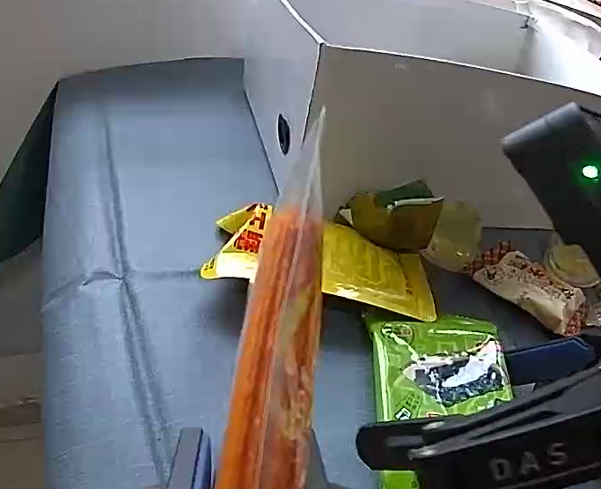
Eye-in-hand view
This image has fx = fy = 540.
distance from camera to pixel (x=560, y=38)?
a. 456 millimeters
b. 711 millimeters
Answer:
a
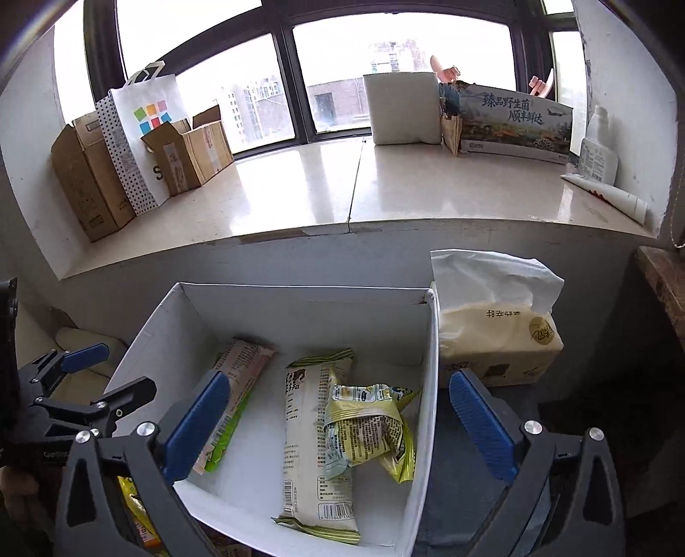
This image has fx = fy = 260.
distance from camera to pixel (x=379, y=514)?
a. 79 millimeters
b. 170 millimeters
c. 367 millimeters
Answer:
b
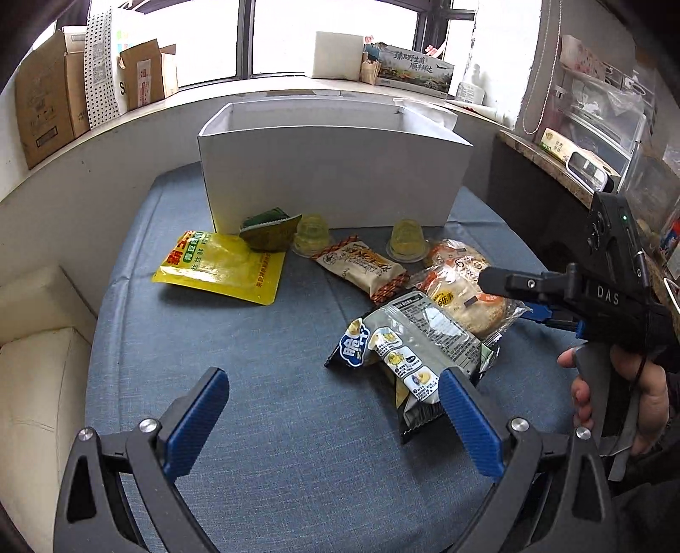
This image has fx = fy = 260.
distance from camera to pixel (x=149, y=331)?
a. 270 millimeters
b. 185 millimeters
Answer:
b
